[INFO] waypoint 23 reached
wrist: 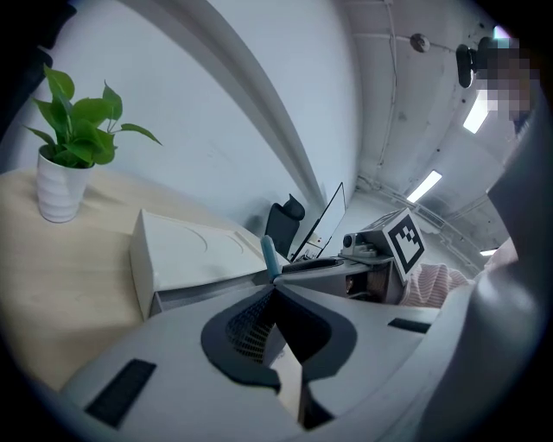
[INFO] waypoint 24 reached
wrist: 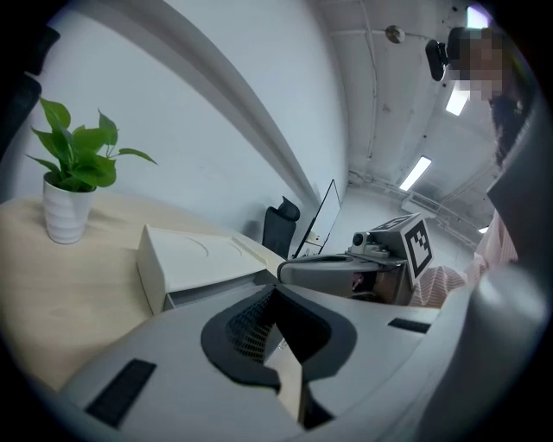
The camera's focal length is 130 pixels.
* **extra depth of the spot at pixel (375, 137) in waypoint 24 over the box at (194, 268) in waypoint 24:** 1.77 m
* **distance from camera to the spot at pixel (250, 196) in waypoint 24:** 1.06 m
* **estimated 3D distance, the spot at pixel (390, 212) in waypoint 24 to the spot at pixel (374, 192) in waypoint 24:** 0.79 m
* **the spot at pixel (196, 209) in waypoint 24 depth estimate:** 0.74 m
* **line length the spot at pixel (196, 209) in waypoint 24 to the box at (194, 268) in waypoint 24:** 0.69 m
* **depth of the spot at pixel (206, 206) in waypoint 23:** 0.77 m
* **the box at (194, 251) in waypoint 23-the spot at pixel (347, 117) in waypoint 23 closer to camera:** the box at (194, 251) in waypoint 23
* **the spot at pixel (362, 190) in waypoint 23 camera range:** 3.63 m
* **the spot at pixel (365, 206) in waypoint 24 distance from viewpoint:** 3.48 m
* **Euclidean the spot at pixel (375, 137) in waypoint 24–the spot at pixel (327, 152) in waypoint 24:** 1.47 m
